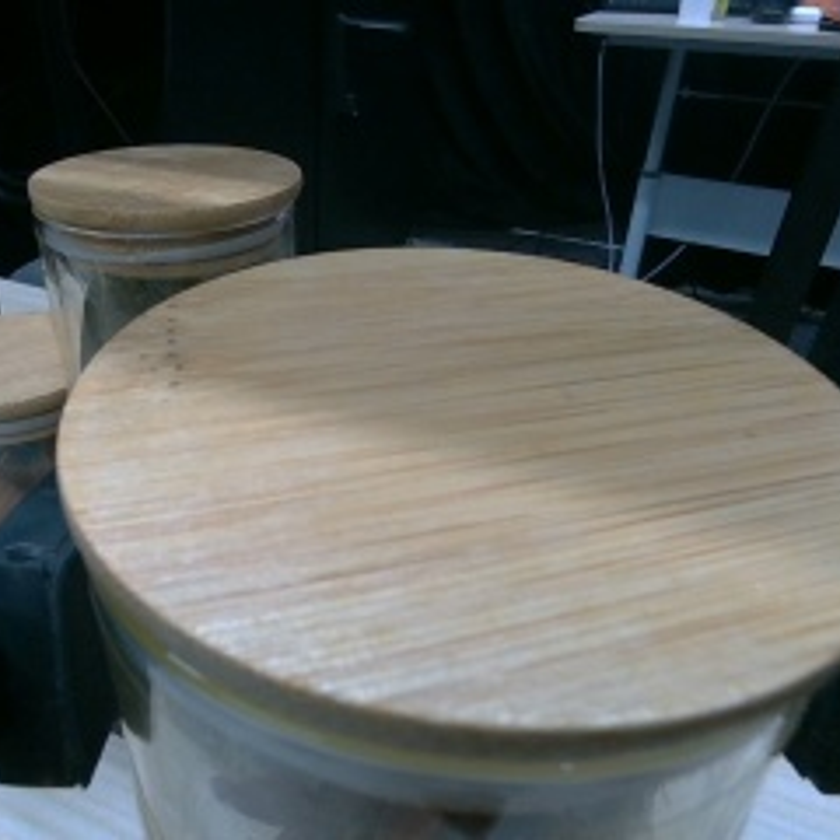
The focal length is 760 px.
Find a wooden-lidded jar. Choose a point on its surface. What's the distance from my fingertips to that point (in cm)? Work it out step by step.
Where the fingertips would meet: at (409, 464), depth ~ 11.2 cm
Wooden-lidded jar: at (162, 218), depth ~ 16.6 cm
Ahead = object depth - fingertip depth = 16.6 - 11.2 = 5.4 cm
Right of the fingertips ~ -4.9 cm
Down from the fingertips ~ -5.0 cm
Total distance = sqrt(ahead**2 + right**2 + down**2) = sqrt(5.4**2 + (-4.9)**2 + (-5.0)**2) = 8.8 cm
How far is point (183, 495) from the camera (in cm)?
6.9
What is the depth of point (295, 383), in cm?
8.4
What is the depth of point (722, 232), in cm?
172.8
